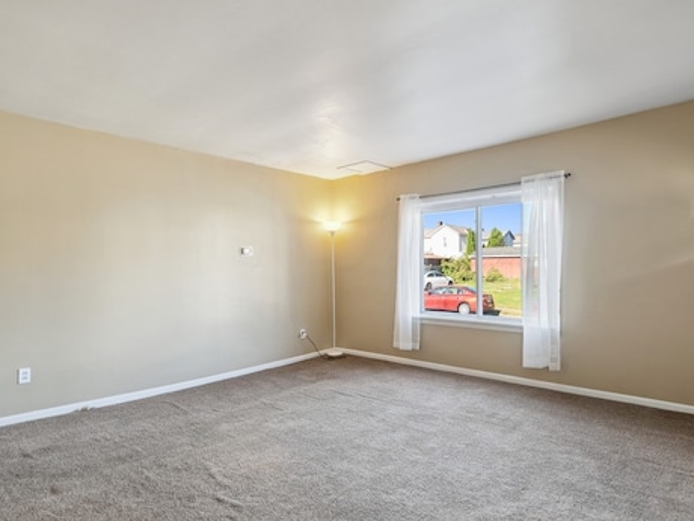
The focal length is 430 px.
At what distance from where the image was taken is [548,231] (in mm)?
4207

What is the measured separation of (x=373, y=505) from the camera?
224 cm

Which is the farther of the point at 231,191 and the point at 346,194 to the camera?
the point at 346,194

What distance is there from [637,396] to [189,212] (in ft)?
15.8

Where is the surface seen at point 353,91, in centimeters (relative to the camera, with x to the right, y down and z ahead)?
(6, -127, 324)

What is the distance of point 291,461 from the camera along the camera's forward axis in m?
2.79

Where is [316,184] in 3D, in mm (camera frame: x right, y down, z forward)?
(-437, -1081, 6175)

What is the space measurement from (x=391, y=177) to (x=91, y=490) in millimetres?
4527

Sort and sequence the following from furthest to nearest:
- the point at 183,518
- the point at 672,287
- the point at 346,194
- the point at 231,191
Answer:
the point at 346,194 → the point at 231,191 → the point at 672,287 → the point at 183,518

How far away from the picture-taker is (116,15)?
90.5 inches

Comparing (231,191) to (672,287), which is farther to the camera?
(231,191)

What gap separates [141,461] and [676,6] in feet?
13.5

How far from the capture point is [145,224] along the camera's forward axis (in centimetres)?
444

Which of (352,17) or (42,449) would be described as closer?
(352,17)

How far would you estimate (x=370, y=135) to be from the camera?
4274 mm

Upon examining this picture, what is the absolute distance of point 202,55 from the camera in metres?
2.71

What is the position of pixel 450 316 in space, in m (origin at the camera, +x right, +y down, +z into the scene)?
(1.27, 0.69, 5.13)

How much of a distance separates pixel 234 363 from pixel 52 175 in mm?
2651

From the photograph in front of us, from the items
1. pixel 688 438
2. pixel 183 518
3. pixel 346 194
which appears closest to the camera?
pixel 183 518

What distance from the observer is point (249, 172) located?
211 inches

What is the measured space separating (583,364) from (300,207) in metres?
3.91

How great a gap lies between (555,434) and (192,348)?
3680 mm

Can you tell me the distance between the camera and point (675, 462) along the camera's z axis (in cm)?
261
